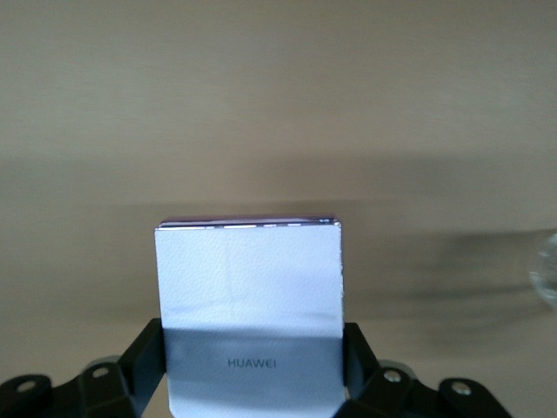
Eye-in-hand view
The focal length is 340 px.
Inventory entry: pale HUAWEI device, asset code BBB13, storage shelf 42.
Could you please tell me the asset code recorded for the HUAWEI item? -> Asset code BBB13
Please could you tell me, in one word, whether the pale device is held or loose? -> Held
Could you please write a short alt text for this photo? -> A black gripper holds a pale, textured HUAWEI device above a plain beige surface.
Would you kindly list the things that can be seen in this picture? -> A pale HUAWEI device, two black gripper fingers with screws, a plain beige surface and part of a clear, shiny object at the right edge.
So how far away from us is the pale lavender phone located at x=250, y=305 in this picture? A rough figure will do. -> Depth: 13 cm.
